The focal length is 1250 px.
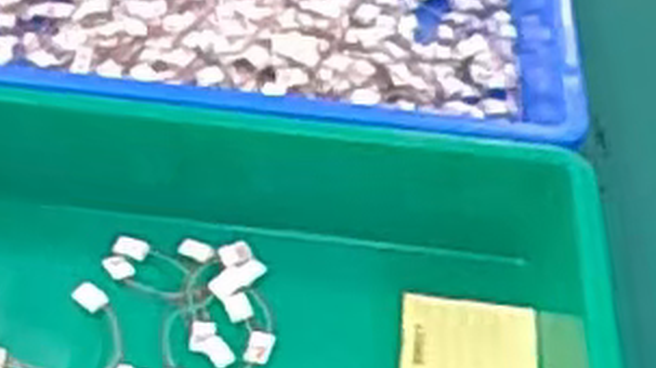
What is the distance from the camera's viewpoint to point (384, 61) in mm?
788

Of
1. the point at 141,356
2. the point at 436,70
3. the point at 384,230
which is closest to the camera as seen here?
the point at 141,356

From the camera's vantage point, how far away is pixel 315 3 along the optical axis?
2.625 ft

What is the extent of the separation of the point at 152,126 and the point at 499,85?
25.2 centimetres

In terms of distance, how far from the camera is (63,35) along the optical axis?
0.775 m

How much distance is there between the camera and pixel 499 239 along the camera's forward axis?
0.696 metres

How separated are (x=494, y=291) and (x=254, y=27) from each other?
0.213 metres

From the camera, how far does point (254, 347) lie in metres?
0.643

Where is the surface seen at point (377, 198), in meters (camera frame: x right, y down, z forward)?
(0.027, 0.008, 0.685)

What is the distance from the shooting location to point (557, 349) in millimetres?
684

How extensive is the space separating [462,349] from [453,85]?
203 millimetres

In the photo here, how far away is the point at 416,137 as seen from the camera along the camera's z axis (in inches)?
26.11

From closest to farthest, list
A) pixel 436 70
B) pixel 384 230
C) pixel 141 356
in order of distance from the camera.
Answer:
pixel 141 356
pixel 384 230
pixel 436 70

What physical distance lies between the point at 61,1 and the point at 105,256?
0.685 feet

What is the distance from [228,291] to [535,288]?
170 mm

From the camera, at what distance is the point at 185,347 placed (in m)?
0.638

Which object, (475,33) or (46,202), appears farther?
(475,33)

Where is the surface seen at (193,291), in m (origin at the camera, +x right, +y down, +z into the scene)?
(-0.071, 0.057, 0.665)

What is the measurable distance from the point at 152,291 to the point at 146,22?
185 millimetres

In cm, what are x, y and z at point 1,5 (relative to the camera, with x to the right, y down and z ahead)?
(-20.9, -11.5, 78.6)

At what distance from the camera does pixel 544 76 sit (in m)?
0.816

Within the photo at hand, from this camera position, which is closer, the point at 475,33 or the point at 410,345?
the point at 410,345

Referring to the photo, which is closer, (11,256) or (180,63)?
(11,256)
